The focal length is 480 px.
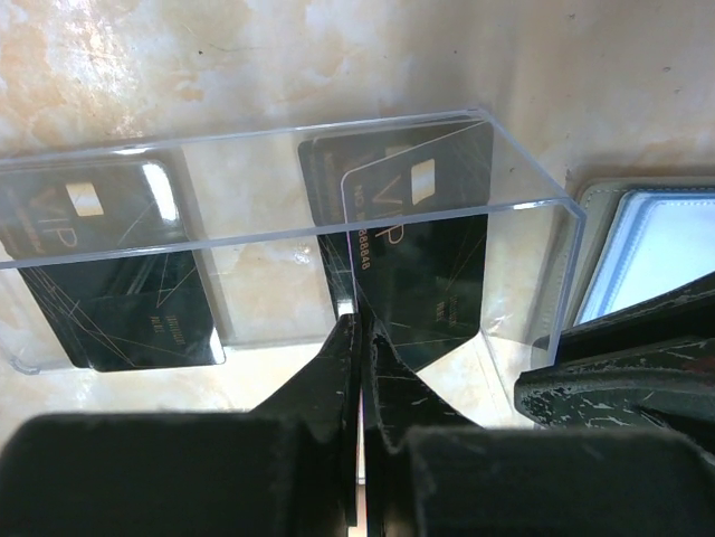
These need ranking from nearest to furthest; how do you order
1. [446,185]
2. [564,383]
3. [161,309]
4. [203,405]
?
[564,383] < [446,185] < [161,309] < [203,405]

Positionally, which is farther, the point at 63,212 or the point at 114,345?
the point at 114,345

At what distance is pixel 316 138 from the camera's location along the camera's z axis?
0.150 metres

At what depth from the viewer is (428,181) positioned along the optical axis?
154mm

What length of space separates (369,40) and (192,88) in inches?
2.08

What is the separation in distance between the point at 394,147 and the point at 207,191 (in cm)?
6.3

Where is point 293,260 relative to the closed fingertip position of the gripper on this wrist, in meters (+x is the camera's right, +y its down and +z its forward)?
(-0.024, -0.022, 0.027)

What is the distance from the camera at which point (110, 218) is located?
160 millimetres

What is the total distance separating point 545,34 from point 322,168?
7.6cm

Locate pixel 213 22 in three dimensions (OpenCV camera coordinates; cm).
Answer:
(-3.9, -6.6, 13.0)

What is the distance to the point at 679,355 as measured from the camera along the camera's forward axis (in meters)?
0.091

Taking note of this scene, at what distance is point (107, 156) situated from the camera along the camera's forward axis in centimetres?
15.0

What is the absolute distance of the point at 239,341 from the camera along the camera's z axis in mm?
199

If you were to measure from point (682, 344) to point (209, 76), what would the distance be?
0.442ft

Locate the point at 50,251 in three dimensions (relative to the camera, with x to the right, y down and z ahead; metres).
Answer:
(-0.104, -0.006, 0.163)

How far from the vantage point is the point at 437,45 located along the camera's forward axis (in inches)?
5.37

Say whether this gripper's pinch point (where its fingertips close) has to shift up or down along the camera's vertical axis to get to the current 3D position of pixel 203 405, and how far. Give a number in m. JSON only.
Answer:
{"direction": "down", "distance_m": 0.043}

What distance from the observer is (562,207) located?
16.8 centimetres

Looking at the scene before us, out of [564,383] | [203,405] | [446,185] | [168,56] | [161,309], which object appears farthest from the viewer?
[203,405]

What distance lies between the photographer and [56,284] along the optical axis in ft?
0.566

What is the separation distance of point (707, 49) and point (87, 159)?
0.625ft

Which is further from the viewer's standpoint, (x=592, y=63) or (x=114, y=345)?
(x=114, y=345)

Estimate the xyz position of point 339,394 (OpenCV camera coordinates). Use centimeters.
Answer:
(-0.3, 2.2, 8.6)

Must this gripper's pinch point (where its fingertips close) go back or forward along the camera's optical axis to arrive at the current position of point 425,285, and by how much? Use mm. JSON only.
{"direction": "forward", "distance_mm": 29}

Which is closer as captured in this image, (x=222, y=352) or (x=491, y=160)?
(x=491, y=160)

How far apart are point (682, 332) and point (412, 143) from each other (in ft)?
0.288

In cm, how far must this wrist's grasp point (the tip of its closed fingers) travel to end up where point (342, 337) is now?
2.6
